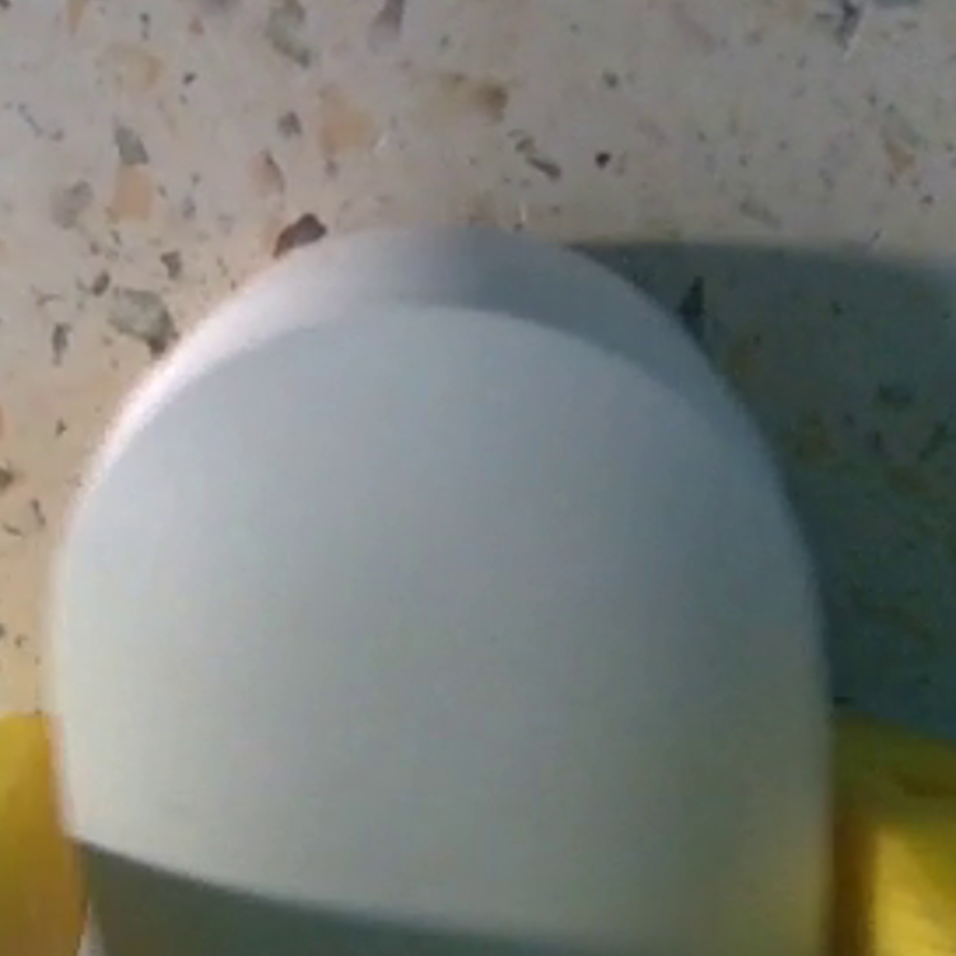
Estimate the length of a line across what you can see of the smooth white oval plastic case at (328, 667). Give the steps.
Actual size ≈ 4.1 cm
Edge pixels: (54, 667), (821, 667)
Size in pixels = 821 − 54 = 767 px
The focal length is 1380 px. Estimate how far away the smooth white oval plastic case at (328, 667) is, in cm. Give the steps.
Depth = focal length × actual size ÷ size in pixels = 1380 × 4.1 ÷ 767 = 7.4 cm
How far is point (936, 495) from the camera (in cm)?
9.1
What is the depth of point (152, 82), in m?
0.086
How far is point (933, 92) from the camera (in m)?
0.083
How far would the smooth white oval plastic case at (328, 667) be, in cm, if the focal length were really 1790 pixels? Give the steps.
Depth = focal length × actual size ÷ size in pixels = 1790 × 4.1 ÷ 767 = 9.6 cm
